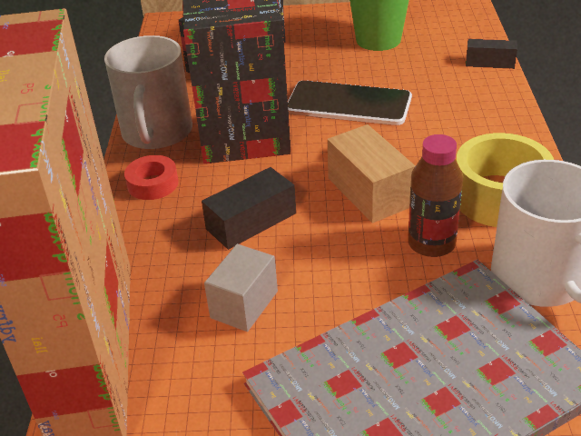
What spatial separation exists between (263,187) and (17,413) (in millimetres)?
1059

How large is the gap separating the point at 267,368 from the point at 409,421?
12.4cm

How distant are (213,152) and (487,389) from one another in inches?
16.38

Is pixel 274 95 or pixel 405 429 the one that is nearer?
pixel 405 429

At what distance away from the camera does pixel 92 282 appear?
579mm

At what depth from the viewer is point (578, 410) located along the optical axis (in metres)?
0.630

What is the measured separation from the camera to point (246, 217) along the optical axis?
79.8 centimetres

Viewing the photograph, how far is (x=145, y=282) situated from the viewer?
776 mm

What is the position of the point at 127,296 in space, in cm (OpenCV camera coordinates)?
(-15.0, 7.2, 74.7)

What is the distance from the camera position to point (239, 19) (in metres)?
0.820

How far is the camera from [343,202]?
2.796 feet

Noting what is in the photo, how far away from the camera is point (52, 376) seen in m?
0.570

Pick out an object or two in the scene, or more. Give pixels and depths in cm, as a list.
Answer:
- block (369, 173): 80.2 cm

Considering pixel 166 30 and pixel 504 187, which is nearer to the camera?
pixel 504 187

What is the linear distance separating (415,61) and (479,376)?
0.533m

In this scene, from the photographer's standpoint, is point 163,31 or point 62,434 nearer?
point 62,434

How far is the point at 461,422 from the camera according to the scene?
618 mm

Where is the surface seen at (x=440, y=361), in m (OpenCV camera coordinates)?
(0.123, 0.118, 0.664)
